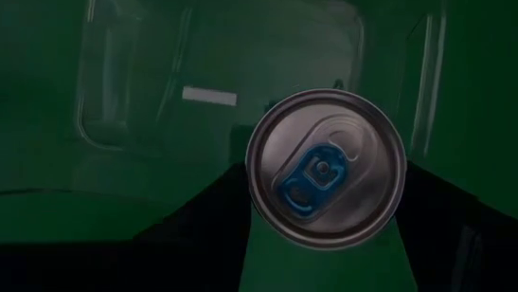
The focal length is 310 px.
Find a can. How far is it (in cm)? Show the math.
Location: (327, 158)
Endpoints: (326, 89), (326, 248)
Apparent span = 248 − 89 = 159 px
True span ≈ 4.6 cm
Distance = focal length × true span ÷ apparent span = 310 × 4.6 ÷ 159 = 9.0 cm
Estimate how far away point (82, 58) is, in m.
0.251
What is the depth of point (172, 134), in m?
0.254
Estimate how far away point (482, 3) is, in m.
0.215
